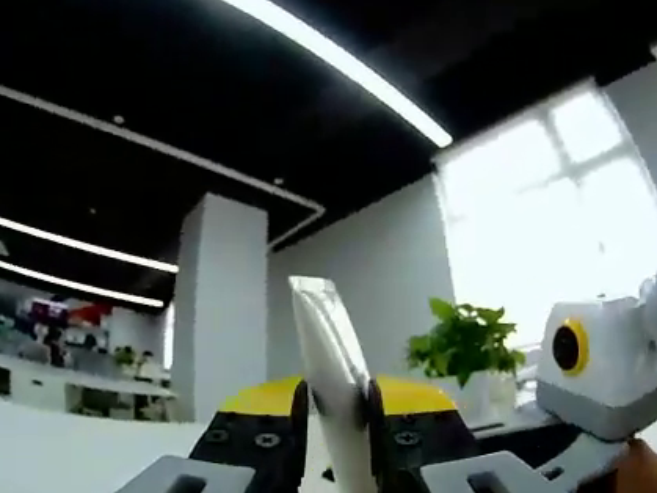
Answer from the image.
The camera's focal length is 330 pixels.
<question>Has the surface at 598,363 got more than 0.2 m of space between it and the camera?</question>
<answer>no</answer>
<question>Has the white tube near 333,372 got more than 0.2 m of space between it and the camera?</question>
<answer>no</answer>
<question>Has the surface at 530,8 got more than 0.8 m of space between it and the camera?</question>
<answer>yes</answer>
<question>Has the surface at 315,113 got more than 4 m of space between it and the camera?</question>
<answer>no</answer>
